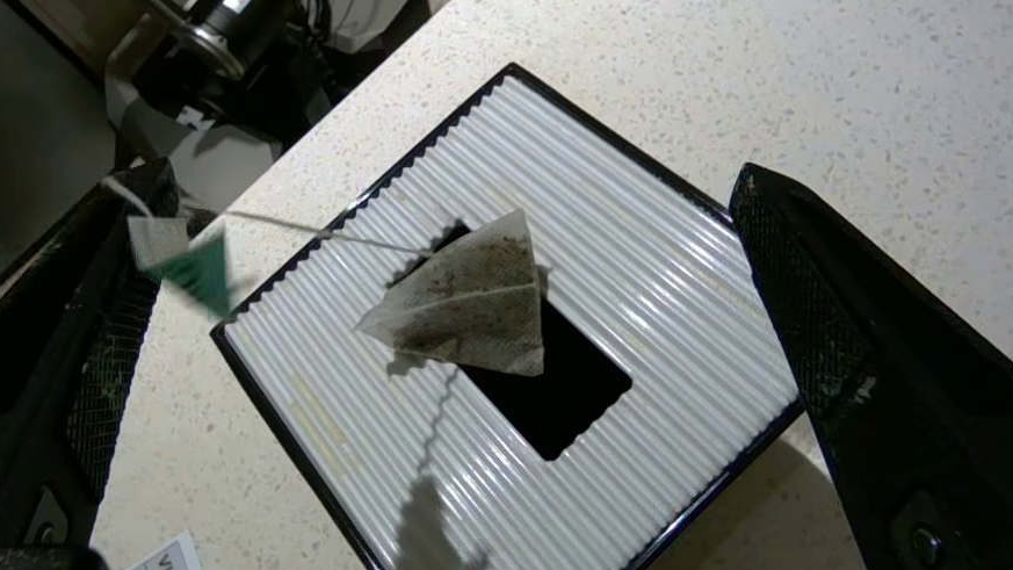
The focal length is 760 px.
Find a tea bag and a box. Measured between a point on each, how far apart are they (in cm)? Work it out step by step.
Tea bag: pixel (475, 300), depth ≈ 20.4 cm
Box: pixel (660, 282), depth ≈ 19.9 cm
Difference across the image ≈ 4.9 cm
Depth difference = 20.4 − 19.9 = 0.5 cm
Straight-line distance = √(difference across the image² + depth difference²) = √(4.9² + 0.5²) = 4.9 cm
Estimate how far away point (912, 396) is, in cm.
7.9
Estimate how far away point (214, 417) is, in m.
0.400
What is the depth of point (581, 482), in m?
0.183
